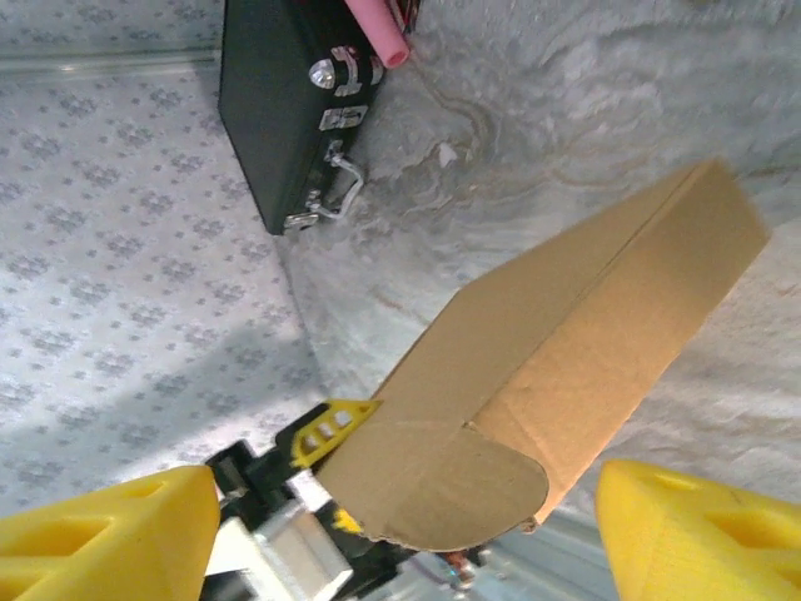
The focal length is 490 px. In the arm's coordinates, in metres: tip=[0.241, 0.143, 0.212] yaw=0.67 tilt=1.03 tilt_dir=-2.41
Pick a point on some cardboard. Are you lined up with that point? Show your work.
Cardboard: at (541, 357)
Going straight down, the gripper lands: right of the image
Error right in the image ≈ -0.022 m
Error up in the image ≈ -0.005 m
Image right, in the arm's axes = (cos(yaw), sin(yaw)) = (cos(0.67), sin(0.67)) = (0.784, 0.621)
Image up, in the arm's axes = (-sin(yaw), cos(yaw)) = (-0.621, 0.784)
Move = error right · image right + error up · image up = -0.022 · (0.784, 0.621) + (-0.005) · (-0.621, 0.784) = (-0.014, -0.018) m
Goal = tip + move = (0.241, 0.143) + (-0.014, -0.018) = (0.227, 0.125) m
Distance to move = √((-0.014)² + (-0.018)²) = 0.023 m
Lined up (within 0.02 m)? 0.023 ≥ 0.02, so no
